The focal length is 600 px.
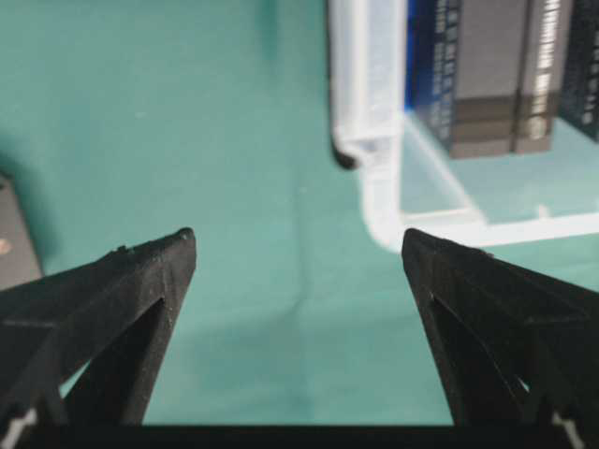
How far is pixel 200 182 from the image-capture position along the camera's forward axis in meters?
0.42

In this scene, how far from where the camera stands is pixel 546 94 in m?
0.30

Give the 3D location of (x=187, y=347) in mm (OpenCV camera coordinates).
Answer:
(-84, 105, 490)

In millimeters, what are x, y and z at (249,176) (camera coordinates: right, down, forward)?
(-28, -31, 420)

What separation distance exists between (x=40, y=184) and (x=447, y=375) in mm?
350

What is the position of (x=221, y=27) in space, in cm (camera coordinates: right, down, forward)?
(-4.3, -12.0, 37.1)

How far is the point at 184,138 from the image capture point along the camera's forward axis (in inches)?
15.83

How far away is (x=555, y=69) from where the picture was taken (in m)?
0.29

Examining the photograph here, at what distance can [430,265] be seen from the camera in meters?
0.14

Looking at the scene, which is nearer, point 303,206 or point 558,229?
point 558,229

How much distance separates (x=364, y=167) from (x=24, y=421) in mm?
190

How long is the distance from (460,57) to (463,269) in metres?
0.19

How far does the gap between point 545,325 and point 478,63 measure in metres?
0.22

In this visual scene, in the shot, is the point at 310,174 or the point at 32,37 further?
the point at 310,174

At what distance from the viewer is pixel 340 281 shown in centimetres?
47.3

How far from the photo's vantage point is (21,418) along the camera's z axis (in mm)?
88

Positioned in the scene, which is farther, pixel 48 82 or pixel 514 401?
pixel 48 82

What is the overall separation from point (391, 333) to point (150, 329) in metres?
0.39

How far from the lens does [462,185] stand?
0.30m

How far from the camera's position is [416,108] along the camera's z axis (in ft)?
1.14

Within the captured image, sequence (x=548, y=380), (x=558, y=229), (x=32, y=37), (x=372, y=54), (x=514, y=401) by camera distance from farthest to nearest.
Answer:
(x=32, y=37) → (x=558, y=229) → (x=372, y=54) → (x=514, y=401) → (x=548, y=380)

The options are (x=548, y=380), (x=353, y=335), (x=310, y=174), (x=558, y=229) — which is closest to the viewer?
(x=548, y=380)

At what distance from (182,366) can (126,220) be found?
0.472 ft
